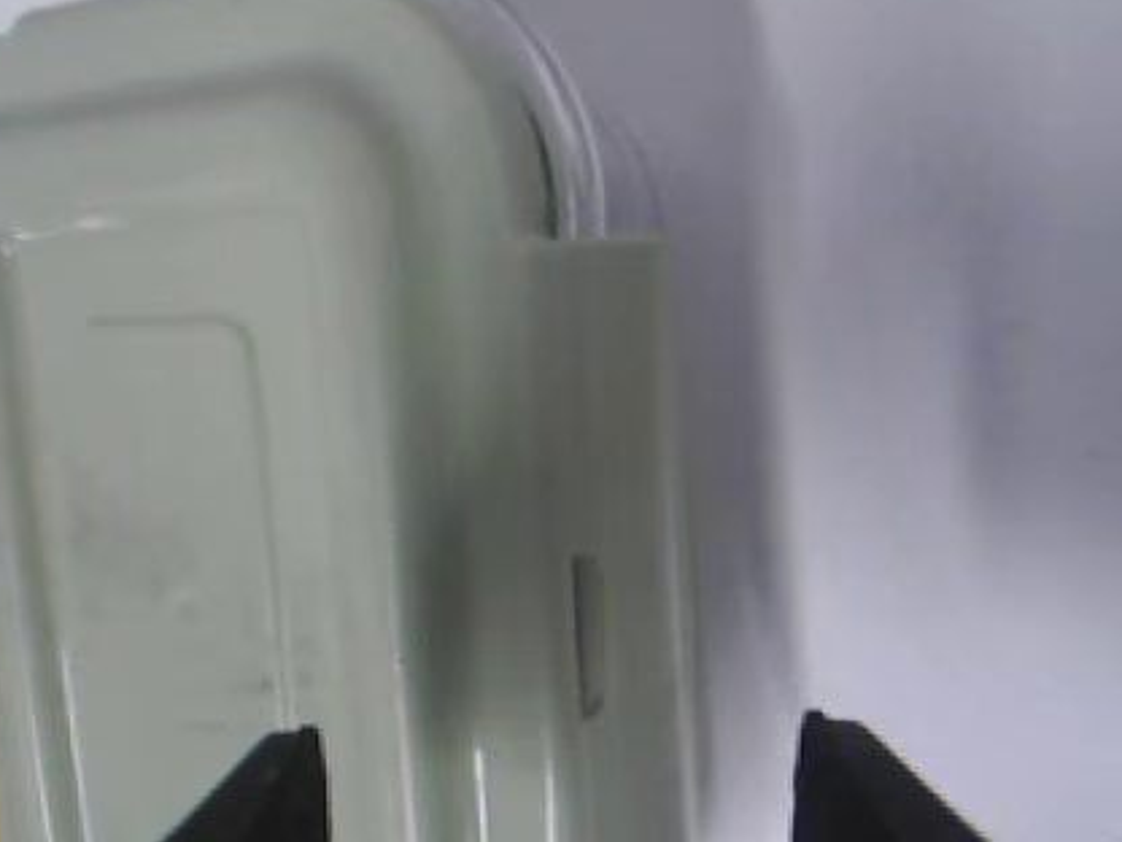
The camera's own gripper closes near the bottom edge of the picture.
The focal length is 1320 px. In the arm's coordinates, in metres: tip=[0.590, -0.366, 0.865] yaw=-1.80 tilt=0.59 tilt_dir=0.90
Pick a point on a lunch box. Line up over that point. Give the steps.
Lunch box: at (279, 559)
Going straight down, the gripper lands at: (826, 630)
Gap right in the image ≈ -0.049 m
Gap up in the image ≈ 0.015 m
Image right, in the arm's axes = (cos(yaw), sin(yaw)) = (cos(-1.80), sin(-1.80)) = (-0.227, -0.974)
Image up, in the arm's axes = (-sin(yaw), cos(yaw)) = (0.974, -0.227)
Move = gap right · image right + gap up · image up = -0.049 · (-0.227, -0.974) + 0.015 · (0.974, -0.227) = (0.026, 0.044) m
Goal = tip + move = (0.590, -0.366) + (0.026, 0.044) = (0.616, -0.322) m
Distance to move = √(0.026² + 0.044²) = 0.051 m
Lined up before the move (within 0.02 m)? 0.051 ≥ 0.02, so no
